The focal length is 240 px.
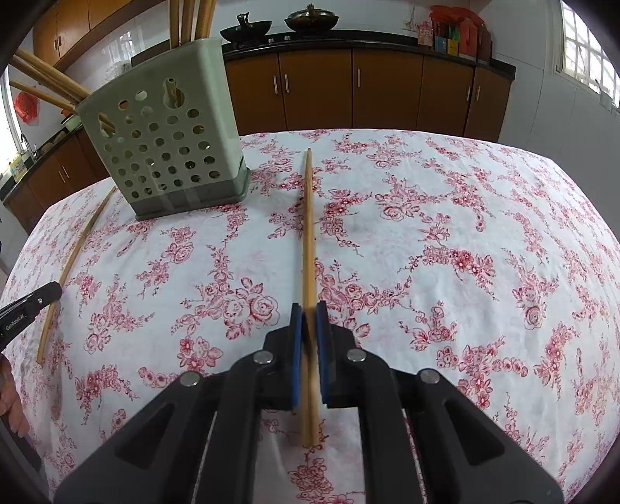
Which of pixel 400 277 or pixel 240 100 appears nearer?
pixel 400 277

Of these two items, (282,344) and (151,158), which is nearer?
(282,344)

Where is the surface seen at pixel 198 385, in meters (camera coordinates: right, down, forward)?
(-0.033, 0.040, 0.059)

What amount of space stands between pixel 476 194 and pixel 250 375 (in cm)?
25.3

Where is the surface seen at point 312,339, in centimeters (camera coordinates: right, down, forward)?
(0.2, 4.3, 11.5)

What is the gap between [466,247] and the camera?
0.154m

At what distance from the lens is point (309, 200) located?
7.43 inches

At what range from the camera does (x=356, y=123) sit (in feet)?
4.007

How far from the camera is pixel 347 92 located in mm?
1073

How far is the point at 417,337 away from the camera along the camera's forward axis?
0.117 meters

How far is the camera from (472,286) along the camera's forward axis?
0.433ft

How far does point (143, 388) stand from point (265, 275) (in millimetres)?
111

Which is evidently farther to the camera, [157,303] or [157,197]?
[157,197]

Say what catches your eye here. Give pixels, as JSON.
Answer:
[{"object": "window", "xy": [584, 58]}]

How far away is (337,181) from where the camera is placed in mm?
214

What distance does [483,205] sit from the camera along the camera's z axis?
18.6cm

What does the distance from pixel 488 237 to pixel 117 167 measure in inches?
13.06

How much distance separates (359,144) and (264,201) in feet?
0.477
